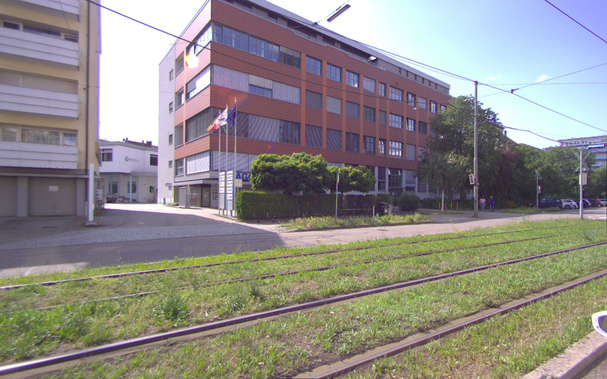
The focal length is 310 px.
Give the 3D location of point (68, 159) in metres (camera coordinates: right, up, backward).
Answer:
(-13.28, 1.73, -17.40)

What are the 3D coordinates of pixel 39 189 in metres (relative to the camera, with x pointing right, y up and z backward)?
(-15.26, 0.14, -17.81)

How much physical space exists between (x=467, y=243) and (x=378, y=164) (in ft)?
131

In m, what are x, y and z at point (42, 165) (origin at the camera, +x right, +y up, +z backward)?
(-14.88, 1.41, -17.60)

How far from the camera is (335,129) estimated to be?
42.6 m

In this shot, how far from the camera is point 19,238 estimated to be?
10982 mm

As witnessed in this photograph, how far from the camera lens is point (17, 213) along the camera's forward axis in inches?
671

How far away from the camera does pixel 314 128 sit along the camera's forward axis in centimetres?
3996

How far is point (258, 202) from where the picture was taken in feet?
59.6

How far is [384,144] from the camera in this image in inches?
1930

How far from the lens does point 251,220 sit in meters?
17.4

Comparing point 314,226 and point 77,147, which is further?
point 77,147

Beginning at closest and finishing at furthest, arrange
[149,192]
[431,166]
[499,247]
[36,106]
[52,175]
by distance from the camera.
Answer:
[499,247] < [36,106] < [52,175] < [431,166] < [149,192]

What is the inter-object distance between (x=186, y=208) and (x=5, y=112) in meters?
12.5

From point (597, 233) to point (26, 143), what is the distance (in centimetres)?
2631

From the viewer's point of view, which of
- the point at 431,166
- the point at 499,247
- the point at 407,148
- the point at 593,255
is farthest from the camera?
the point at 407,148

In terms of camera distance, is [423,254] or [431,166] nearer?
[423,254]

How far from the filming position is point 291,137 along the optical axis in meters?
37.8

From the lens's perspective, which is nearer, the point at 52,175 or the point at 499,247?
the point at 499,247

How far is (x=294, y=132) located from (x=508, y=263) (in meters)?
33.0

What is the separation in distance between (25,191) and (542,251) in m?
23.6

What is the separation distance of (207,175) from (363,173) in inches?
682

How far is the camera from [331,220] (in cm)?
1669
